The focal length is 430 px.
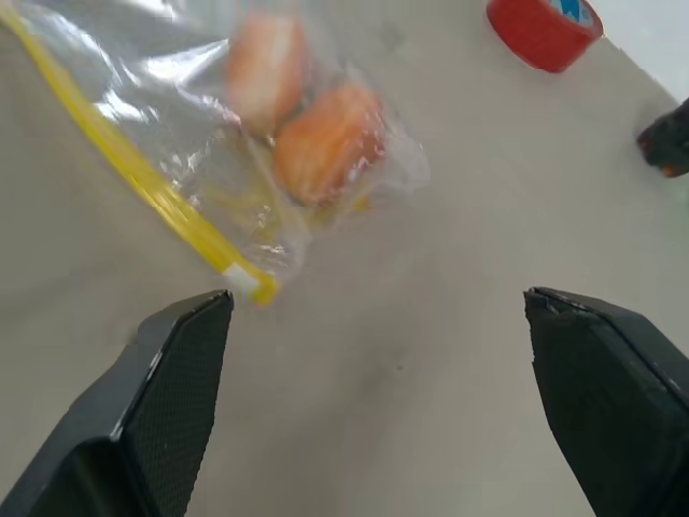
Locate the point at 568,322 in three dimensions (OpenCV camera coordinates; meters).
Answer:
(0.043, 0.012, 0.078)

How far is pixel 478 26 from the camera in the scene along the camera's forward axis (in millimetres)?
437

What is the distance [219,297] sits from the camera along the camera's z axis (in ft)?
0.31

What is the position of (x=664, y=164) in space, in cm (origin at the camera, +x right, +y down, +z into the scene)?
(34.5, -10.0, 44.2)

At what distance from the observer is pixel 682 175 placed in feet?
1.44

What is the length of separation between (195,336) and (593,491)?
7.5 cm

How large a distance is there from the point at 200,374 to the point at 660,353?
0.252 feet

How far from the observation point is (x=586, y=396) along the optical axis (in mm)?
73

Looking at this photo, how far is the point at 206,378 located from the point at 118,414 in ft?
0.09

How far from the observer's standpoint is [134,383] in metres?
0.06

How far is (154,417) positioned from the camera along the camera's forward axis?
61 millimetres

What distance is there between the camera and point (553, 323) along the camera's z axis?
0.09 metres

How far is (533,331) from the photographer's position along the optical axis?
0.10 metres

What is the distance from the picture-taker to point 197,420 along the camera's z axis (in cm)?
7.7

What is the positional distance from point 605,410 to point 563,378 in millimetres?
13

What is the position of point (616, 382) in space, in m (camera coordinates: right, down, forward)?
(0.043, 0.019, 0.065)

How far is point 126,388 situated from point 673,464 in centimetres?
7.6

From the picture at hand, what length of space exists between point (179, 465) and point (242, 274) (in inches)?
3.73
